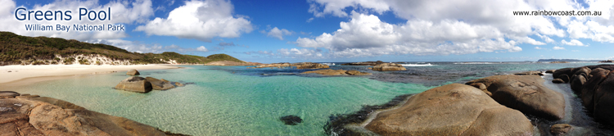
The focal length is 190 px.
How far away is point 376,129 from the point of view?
626 centimetres

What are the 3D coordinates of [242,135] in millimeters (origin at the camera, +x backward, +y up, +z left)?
(-6359, -2203, 2096)

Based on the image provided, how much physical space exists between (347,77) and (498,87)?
16.6 metres

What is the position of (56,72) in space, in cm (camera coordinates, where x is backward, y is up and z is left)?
(-2636, -61, 3381)

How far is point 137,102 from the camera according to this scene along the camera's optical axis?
1053cm

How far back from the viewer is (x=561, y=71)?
55.9 ft

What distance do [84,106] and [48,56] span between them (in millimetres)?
60891

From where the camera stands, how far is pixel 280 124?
24.1ft

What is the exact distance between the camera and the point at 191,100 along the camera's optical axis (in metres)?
11.4

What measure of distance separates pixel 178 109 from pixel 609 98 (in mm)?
15347

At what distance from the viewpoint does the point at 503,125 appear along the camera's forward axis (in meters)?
5.24

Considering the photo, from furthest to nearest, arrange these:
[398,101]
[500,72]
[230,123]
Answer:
[500,72] > [398,101] > [230,123]

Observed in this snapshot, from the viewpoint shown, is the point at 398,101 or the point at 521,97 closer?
the point at 521,97

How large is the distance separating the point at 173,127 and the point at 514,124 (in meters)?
10.6

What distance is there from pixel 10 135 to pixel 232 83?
55.8 feet

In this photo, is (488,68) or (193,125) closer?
(193,125)

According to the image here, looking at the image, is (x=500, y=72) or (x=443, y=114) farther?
(x=500, y=72)

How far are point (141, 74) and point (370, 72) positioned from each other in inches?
1500

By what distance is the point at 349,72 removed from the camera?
30.2m

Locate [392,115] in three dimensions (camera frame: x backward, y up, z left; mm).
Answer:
(-7023, -1696, -3082)

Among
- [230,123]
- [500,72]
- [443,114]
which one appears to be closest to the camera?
[443,114]

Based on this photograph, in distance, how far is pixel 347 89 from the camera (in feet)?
50.0

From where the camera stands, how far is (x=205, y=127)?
7.00m
